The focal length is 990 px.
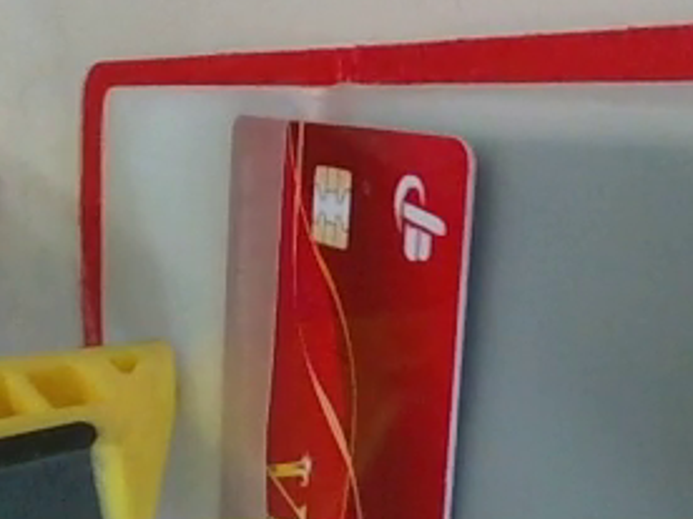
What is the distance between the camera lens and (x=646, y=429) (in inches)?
4.63

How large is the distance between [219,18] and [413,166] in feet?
0.186

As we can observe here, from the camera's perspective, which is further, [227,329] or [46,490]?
[227,329]

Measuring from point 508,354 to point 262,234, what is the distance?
0.053m

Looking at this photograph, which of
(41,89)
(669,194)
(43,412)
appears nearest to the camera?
(669,194)

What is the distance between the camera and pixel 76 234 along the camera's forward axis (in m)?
0.214

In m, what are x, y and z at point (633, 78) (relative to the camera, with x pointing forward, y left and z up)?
(0.117, -0.033, 0.021)

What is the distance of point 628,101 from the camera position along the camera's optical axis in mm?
118

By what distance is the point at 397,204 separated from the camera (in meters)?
0.138

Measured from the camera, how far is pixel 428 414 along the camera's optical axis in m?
0.136

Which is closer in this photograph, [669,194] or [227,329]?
[669,194]

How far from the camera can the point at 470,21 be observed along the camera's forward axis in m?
0.134

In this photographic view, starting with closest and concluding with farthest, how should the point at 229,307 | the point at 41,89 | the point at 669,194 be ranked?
the point at 669,194 → the point at 229,307 → the point at 41,89

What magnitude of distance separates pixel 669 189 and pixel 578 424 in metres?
0.030

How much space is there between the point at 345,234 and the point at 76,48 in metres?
0.096

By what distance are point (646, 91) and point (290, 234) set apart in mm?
61

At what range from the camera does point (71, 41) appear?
211mm

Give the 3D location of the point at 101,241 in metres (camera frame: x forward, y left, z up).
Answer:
(0.207, 0.052, 0.004)

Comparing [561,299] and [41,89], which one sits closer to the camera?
[561,299]

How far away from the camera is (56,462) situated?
13.3cm

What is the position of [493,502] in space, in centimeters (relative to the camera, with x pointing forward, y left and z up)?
(13.4, -1.9, -3.2)

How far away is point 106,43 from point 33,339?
7.6 cm

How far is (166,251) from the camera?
0.189 m
